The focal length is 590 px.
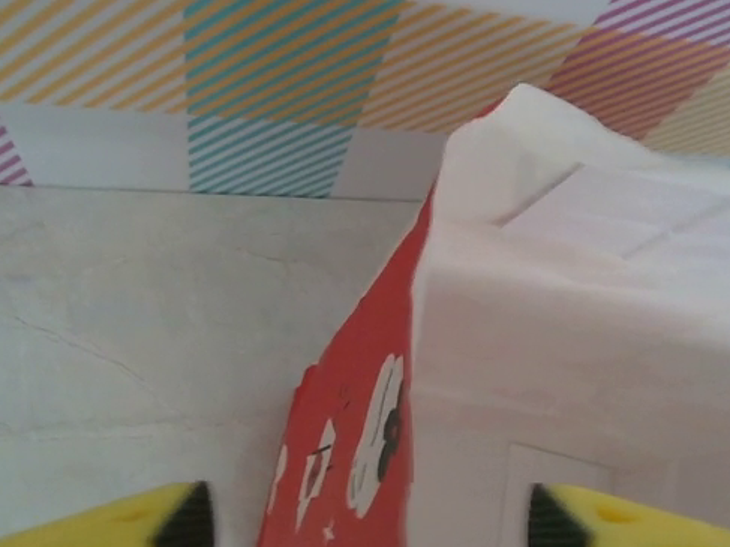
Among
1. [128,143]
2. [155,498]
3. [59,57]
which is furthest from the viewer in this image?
[128,143]

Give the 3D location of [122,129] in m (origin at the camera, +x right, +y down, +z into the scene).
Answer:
(-0.124, -0.073, 0.302)

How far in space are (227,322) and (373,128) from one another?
0.138 metres

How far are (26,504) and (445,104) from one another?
29.1 cm

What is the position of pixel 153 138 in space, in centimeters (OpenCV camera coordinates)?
(-11.2, -7.1, 31.3)

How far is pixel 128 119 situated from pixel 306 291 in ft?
0.451

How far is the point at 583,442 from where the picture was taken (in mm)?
334

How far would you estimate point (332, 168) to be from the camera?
0.355 meters

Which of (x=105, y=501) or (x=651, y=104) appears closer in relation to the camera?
(x=105, y=501)

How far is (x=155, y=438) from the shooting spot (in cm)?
30.9

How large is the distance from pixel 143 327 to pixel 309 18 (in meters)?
0.188

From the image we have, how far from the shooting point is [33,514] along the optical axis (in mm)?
282

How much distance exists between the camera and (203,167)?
34.1 centimetres

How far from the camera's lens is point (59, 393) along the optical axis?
0.305 m

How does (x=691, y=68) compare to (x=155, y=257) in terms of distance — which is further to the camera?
(x=155, y=257)

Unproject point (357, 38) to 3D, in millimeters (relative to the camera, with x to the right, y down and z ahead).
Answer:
(-3, -103, 260)

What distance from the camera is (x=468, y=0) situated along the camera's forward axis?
0.247m

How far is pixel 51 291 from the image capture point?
32.3 centimetres

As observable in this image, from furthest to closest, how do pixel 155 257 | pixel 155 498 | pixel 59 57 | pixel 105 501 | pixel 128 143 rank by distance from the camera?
pixel 155 257 > pixel 128 143 > pixel 105 501 > pixel 59 57 > pixel 155 498

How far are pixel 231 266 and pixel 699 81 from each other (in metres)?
0.277

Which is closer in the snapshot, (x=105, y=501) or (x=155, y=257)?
(x=105, y=501)

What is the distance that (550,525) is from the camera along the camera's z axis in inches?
3.37

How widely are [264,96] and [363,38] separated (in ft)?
0.195
